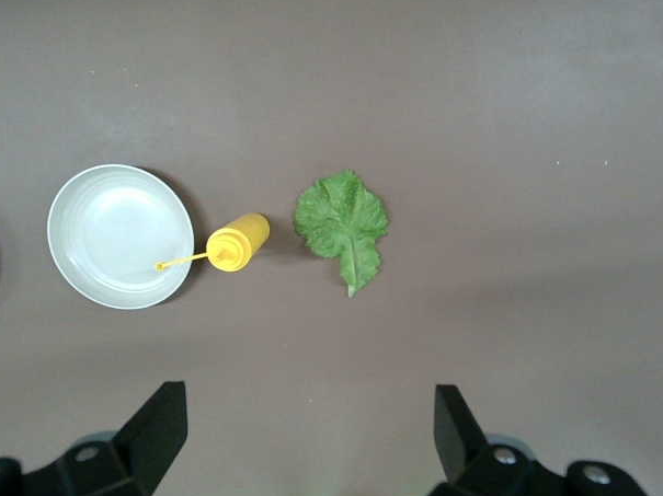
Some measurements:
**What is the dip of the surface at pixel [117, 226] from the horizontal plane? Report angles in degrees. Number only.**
1

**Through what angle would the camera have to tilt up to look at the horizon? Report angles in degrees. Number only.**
78

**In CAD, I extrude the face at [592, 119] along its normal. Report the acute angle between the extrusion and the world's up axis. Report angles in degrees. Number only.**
0

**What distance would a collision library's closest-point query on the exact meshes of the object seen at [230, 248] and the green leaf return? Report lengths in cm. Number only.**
3.4

